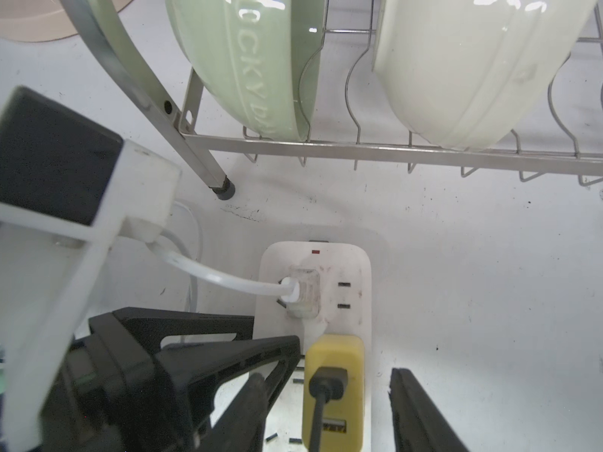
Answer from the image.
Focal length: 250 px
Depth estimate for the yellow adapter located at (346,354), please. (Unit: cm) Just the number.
12.6
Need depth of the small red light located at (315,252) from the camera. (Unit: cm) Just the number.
18.5
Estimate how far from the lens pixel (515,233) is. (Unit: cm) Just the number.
19.8
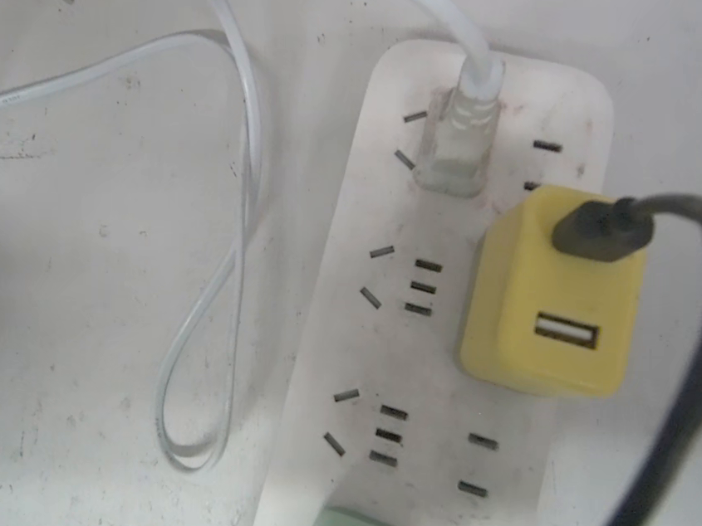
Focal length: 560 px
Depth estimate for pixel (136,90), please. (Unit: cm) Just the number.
21.2
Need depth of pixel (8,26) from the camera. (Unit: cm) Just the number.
21.2
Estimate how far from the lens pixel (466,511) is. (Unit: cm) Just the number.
19.6
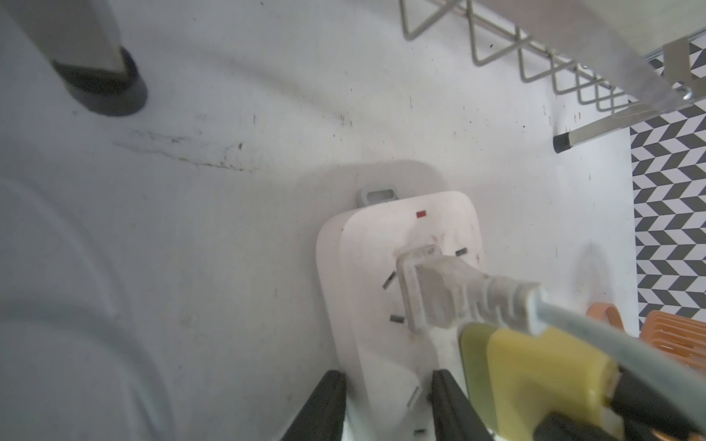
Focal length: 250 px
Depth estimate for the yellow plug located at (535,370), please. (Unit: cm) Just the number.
9.0
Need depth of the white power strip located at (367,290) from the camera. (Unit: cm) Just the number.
9.6
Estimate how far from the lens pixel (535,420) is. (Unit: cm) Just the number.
9.1
